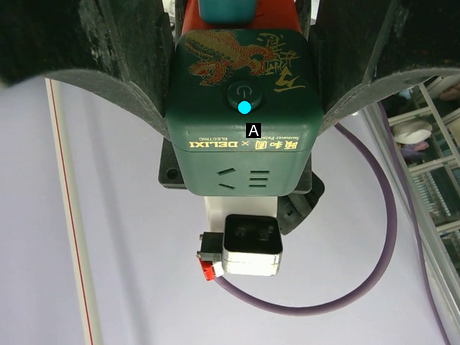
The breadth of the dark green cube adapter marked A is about 5.3 cm.
